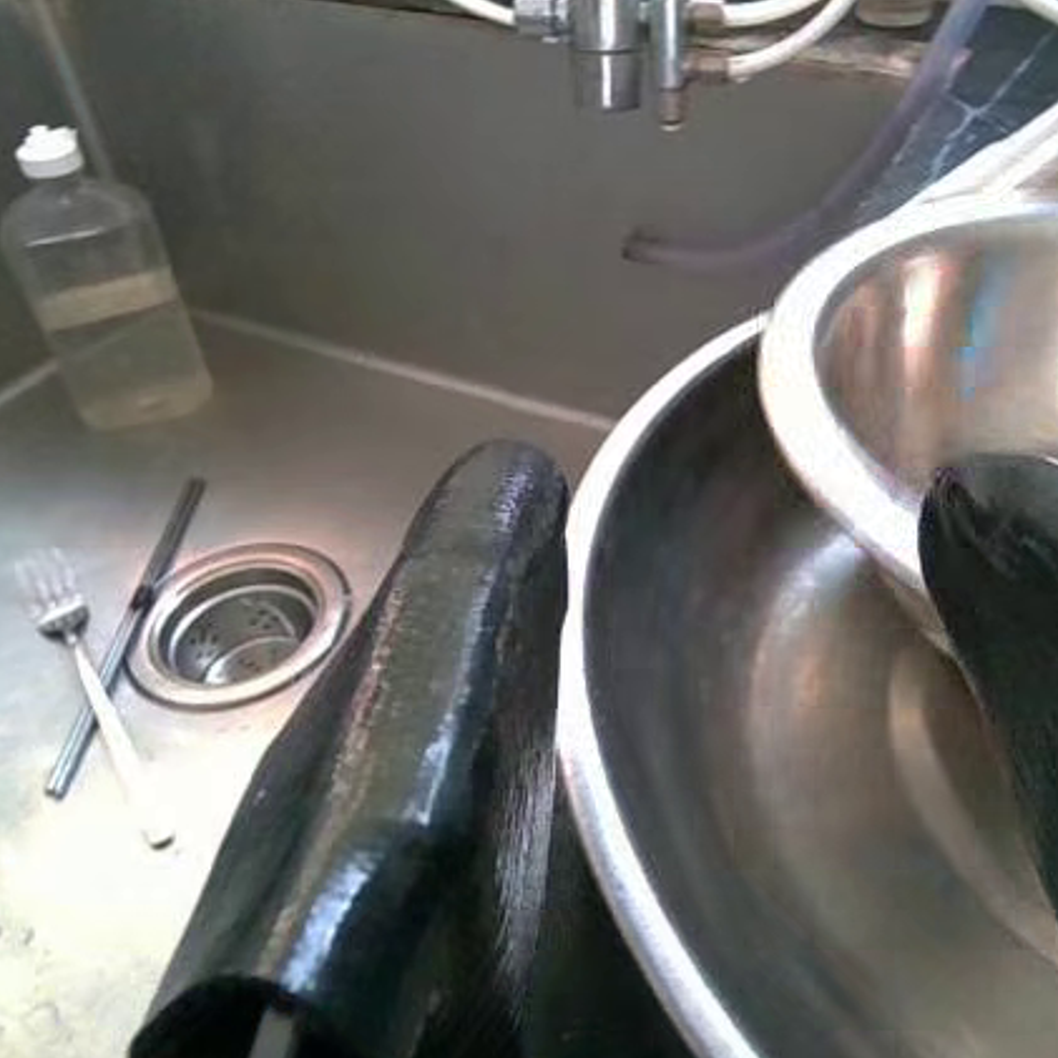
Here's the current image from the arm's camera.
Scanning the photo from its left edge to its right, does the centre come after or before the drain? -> After.
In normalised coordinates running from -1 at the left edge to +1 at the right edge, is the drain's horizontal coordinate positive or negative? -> Negative.
